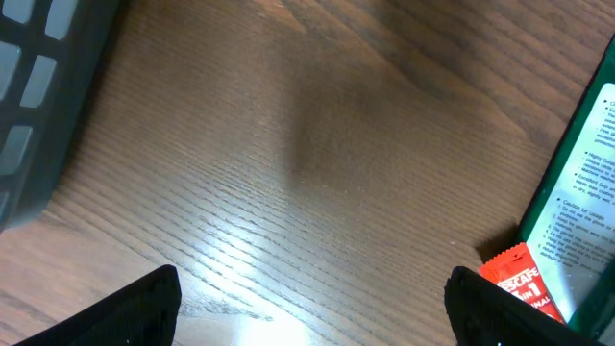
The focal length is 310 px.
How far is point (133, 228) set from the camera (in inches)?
8.15

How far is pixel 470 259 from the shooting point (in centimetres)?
20.7

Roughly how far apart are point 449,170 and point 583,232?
0.294 feet

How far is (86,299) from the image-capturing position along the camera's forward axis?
0.210 m

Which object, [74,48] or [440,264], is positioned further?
[440,264]

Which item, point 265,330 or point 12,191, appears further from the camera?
point 265,330

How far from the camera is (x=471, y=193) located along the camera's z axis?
20.4cm

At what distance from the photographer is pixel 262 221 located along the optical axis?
20.6cm

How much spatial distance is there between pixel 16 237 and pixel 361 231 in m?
0.232

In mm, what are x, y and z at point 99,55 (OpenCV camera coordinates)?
(-132, -75, 194)

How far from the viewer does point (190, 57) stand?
0.199 meters

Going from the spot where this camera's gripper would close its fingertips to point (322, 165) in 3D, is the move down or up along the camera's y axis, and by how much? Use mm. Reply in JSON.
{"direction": "up", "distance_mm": 39}

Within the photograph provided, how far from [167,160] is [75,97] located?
0.064 meters

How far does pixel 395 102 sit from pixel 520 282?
0.444 ft

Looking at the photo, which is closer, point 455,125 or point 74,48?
point 74,48

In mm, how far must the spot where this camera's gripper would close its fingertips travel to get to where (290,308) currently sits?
129

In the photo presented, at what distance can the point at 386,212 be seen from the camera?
0.673ft

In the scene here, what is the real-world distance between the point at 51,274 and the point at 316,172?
193mm

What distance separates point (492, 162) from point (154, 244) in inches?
9.05

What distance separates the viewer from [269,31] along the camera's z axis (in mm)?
198

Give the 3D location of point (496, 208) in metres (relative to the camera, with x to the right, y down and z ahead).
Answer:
(0.123, 0.022, 0.205)

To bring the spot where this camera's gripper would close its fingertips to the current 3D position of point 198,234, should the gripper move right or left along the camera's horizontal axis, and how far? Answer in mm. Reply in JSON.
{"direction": "left", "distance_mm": 73}

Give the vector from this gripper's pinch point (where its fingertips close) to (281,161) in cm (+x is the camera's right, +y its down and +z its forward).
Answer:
(-1.8, -4.2, 10.8)

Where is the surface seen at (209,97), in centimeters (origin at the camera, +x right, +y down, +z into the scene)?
(-6.4, -4.9, 20.1)

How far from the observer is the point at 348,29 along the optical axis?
197 mm
